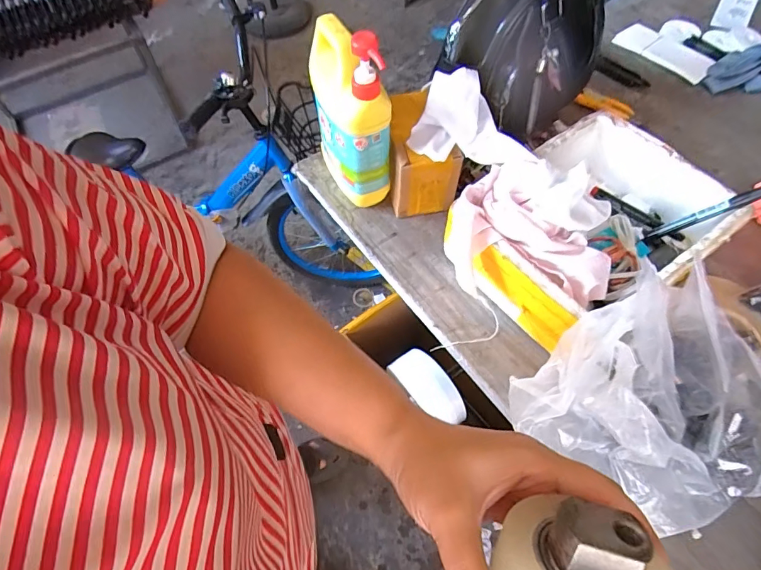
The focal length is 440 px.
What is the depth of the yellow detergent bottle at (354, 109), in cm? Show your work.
Edge pixels: (331, 13), (363, 207)
Real size ≈ 26.0 cm
Apparent size = sqrt((363 - 331)^2 + (207 - 13)^2) = 197 px
Distance from the camera = focal length * real size / apparent size = 440 * 26.0 / 197 = 58.1 cm
